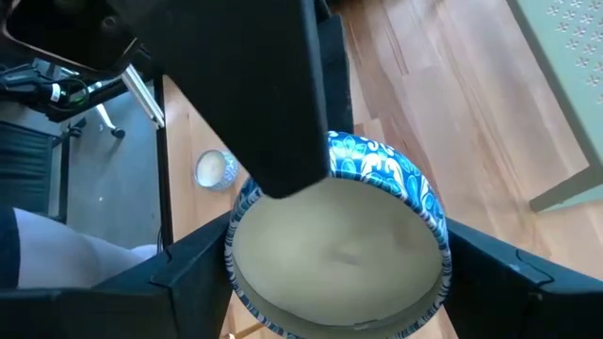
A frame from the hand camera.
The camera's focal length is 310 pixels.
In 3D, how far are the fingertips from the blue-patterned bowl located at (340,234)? About 8 mm
